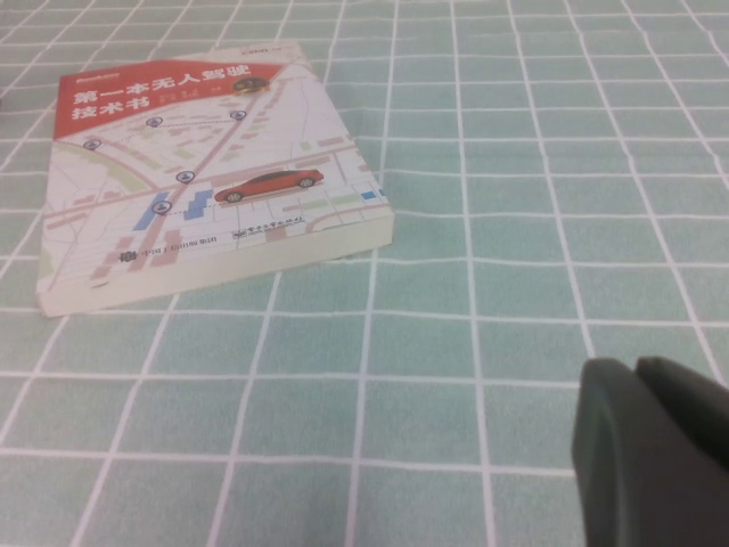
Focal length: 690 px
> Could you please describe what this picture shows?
A thick book with a map and a red car on its cover lies on a green surface with a white grid pattern, and part of a dark gripper is visible at the lower right.
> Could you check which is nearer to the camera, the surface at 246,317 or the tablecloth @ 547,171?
It looks like the surface at 246,317 is nearer.
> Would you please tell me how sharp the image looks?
The image is somewhat soft, though the larger details are still clear.
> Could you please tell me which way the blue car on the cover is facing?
The car is actually red, not blue.
